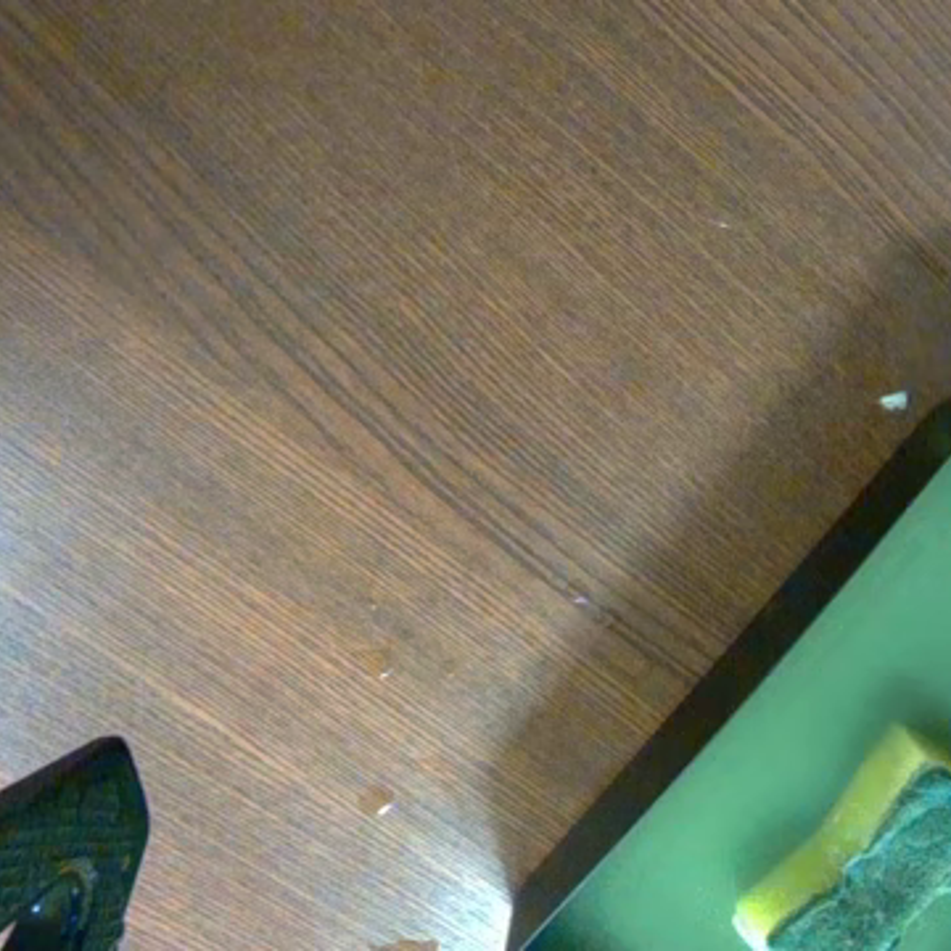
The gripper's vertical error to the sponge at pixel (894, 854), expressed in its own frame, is 17.4 cm down.
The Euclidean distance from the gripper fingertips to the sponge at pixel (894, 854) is 24.8 cm.
